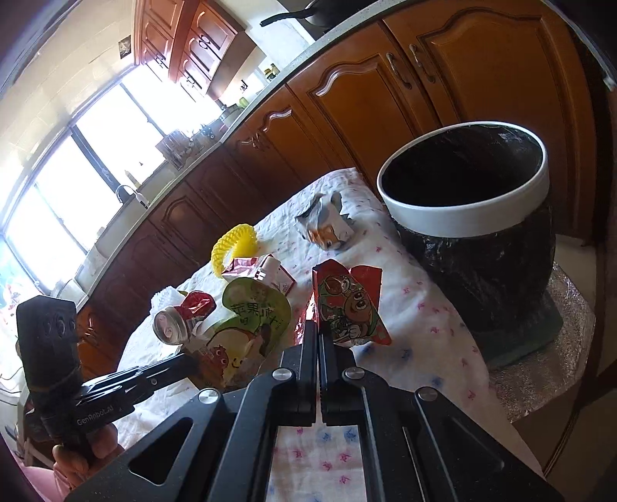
From the camera's point of view, which is nearer: the spot at pixel (x=287, y=335) or the spot at pixel (x=338, y=75)?
spot at pixel (x=287, y=335)
How far from the camera would you say the spot at pixel (x=324, y=293) is in centimetres?
13.2
Depth to the spot at pixel (x=423, y=277), please. In centimetres, please.
17.8
